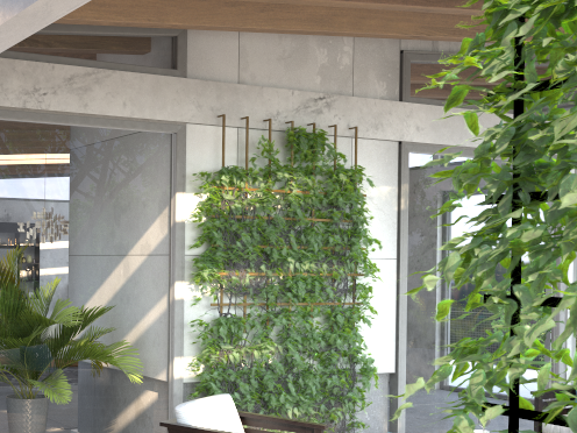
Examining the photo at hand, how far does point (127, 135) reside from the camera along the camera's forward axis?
7.35 m

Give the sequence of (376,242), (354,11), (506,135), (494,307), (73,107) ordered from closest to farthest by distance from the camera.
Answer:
1. (506,135)
2. (494,307)
3. (73,107)
4. (354,11)
5. (376,242)

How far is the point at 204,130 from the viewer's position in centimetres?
767

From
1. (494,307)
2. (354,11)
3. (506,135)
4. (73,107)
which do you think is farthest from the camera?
(354,11)

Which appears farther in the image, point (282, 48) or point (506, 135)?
point (282, 48)

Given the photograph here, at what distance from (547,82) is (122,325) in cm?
557

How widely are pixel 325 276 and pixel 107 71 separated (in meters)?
2.33

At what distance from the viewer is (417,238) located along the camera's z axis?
8.76 meters

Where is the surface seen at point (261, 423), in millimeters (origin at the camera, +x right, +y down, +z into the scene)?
(-181, 1370, 6791)

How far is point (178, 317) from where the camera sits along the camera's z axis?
24.5 ft

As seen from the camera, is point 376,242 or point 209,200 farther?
point 376,242

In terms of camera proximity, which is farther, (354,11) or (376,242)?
(376,242)

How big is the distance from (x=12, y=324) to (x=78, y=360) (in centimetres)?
55

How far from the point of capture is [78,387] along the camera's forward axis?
7.07 metres

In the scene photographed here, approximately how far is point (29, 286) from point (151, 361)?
1.07 metres

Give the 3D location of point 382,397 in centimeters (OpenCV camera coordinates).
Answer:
(77, 150, 857)

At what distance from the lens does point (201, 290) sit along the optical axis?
24.1ft

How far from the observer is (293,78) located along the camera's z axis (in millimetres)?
8110

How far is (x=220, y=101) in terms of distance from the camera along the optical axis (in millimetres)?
7710

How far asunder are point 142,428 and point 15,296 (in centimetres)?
136

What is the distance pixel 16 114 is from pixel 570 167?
5.49 meters

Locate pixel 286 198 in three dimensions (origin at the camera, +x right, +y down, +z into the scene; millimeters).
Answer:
(-17, -133, 7780)

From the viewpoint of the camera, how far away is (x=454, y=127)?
8939 mm
